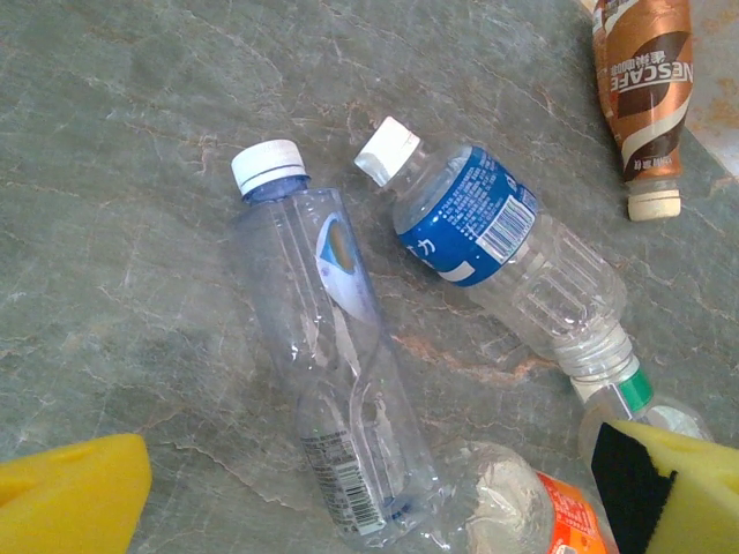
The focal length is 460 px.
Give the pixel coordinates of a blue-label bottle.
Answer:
(485, 230)

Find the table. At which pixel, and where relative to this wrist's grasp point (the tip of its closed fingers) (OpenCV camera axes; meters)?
[116, 173], offset (-0.119, -0.084, 0.120)

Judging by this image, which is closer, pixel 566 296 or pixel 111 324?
pixel 111 324

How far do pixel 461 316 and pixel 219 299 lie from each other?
14.0 cm

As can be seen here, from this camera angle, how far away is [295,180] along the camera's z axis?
0.203 metres

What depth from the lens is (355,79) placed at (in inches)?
10.68

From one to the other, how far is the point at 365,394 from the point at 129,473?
112 millimetres

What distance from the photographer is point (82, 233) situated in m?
0.205

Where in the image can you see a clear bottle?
[335,380]

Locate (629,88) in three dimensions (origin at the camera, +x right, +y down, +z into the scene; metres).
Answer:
(0.185, -0.132, 0.313)

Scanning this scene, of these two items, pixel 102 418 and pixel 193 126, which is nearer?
pixel 102 418

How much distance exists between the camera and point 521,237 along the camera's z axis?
22.0 cm

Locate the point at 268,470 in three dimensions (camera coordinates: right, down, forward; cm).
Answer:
(-4.6, 9.3, 21.9)

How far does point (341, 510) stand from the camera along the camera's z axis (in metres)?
0.187

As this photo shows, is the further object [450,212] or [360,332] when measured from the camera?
[450,212]

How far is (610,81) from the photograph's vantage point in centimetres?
32.3

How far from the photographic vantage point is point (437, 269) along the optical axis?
241 mm

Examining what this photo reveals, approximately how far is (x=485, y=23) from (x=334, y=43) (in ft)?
0.398

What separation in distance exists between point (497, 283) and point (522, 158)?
125 millimetres

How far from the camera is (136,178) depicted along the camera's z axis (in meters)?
0.217
